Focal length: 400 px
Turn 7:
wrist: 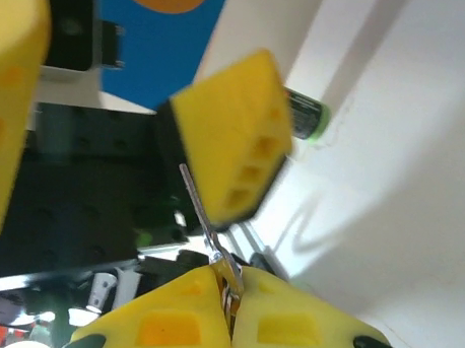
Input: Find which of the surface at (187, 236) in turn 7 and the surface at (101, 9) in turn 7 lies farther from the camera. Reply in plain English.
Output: Between the surface at (101, 9) in turn 7 and the surface at (187, 236) in turn 7, the one that lies farther from the camera is the surface at (101, 9) in turn 7.
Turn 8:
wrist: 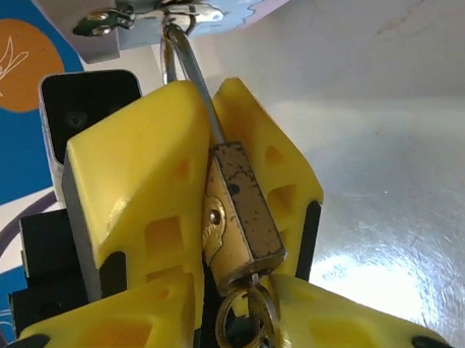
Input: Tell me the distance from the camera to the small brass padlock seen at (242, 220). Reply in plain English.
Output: The range from the camera to the small brass padlock seen at (242, 220) is 7.8cm.
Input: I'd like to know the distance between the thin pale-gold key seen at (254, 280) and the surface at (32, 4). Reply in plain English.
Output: The distance from the thin pale-gold key seen at (254, 280) to the surface at (32, 4) is 75.2cm.
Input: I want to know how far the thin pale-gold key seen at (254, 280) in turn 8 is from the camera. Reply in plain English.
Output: The distance between the camera and the thin pale-gold key seen at (254, 280) in turn 8 comes out to 8.5cm.
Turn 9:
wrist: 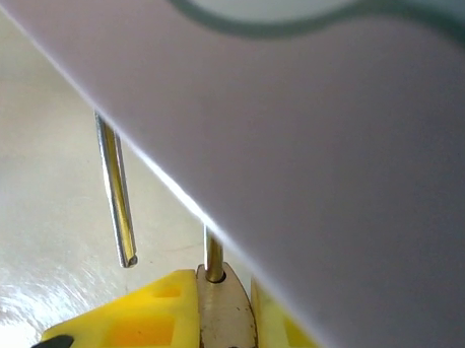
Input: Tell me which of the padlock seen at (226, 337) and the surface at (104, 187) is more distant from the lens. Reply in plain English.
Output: When the padlock seen at (226, 337) and the surface at (104, 187) are compared by camera distance, the farther is the surface at (104, 187).
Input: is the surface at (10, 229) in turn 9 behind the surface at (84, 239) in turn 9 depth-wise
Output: Yes.
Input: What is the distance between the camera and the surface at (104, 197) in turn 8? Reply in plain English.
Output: The z-distance from the camera to the surface at (104, 197) in turn 8 is 8.4cm.
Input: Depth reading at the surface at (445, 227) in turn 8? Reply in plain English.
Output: The surface at (445, 227) in turn 8 has a depth from the camera of 13.0cm.
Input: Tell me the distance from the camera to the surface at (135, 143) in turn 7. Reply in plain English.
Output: The distance between the camera and the surface at (135, 143) in turn 7 comes out to 17.0cm.
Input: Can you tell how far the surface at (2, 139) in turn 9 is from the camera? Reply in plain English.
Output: The surface at (2, 139) in turn 9 is at a depth of 18.7cm.
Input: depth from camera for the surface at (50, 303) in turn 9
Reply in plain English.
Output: The z-distance from the camera to the surface at (50, 303) in turn 9 is 16.5cm.
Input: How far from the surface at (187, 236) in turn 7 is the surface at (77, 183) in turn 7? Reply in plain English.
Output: Between the surface at (77, 183) in turn 7 and the surface at (187, 236) in turn 7, the distance is 5.3cm.
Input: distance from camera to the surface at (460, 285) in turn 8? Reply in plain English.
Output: The distance between the camera and the surface at (460, 285) in turn 8 comes out to 13.5cm.
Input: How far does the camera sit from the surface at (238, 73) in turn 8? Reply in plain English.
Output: The surface at (238, 73) in turn 8 lies at roughly 27.3cm from the camera.
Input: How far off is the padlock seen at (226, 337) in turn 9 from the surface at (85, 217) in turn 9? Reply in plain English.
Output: The real-world distance between the surface at (85, 217) in turn 9 and the padlock seen at (226, 337) in turn 9 is approximately 10.2cm.
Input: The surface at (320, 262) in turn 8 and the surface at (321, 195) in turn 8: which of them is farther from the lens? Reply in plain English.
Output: Between the surface at (321, 195) in turn 8 and the surface at (320, 262) in turn 8, the one that lies farther from the camera is the surface at (320, 262) in turn 8.
